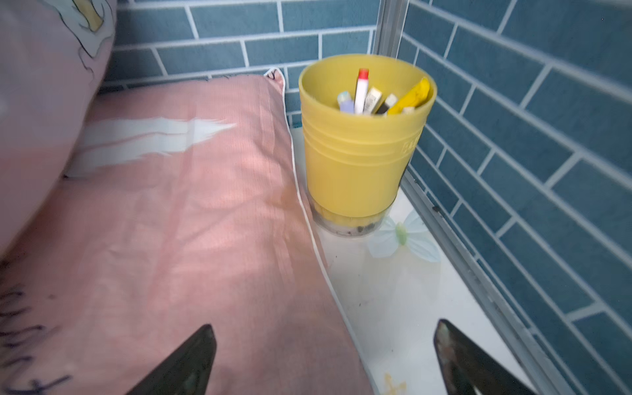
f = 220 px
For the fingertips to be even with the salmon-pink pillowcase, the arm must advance 8.1 centimetres.
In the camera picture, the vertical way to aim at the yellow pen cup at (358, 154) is up.
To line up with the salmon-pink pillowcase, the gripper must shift left.
